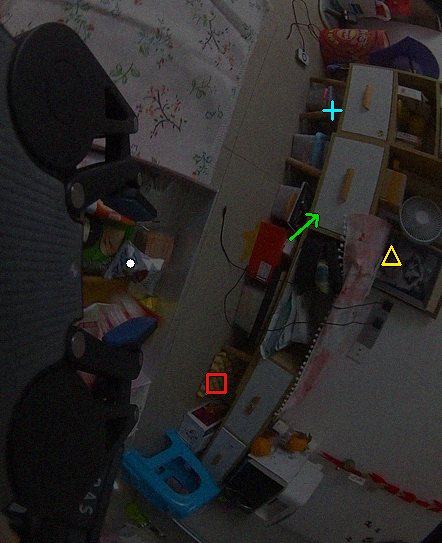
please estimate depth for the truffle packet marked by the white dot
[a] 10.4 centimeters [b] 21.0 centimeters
[b]

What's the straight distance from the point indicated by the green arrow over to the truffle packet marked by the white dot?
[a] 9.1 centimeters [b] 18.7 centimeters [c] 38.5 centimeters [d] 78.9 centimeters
[d]

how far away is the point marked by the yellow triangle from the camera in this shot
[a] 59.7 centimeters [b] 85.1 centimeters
[b]

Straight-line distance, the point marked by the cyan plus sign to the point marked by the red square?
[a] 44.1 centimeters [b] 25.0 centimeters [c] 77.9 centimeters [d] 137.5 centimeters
[d]

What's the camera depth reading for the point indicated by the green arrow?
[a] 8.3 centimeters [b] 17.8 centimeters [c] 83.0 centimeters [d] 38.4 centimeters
[c]

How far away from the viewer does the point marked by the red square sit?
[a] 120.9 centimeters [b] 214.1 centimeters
[a]

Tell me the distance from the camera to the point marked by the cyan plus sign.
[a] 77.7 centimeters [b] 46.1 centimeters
[a]

